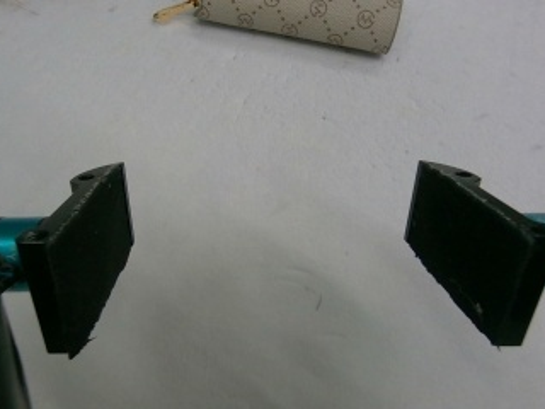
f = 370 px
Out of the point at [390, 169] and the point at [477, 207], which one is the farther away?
the point at [390, 169]
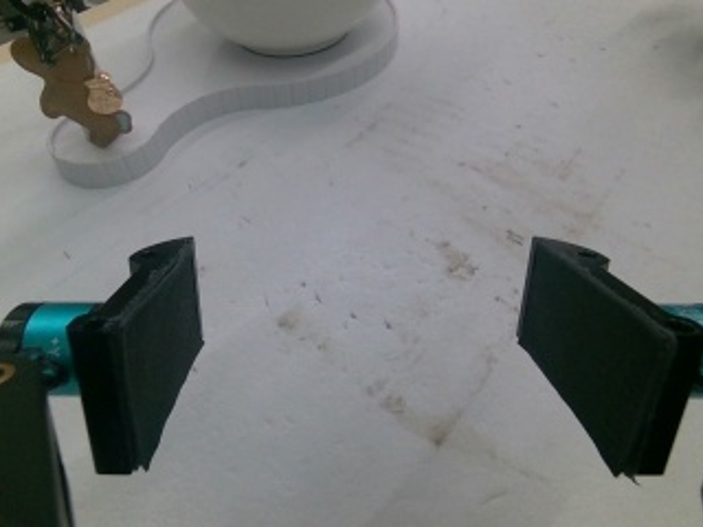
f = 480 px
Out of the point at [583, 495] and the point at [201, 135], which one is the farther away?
the point at [201, 135]
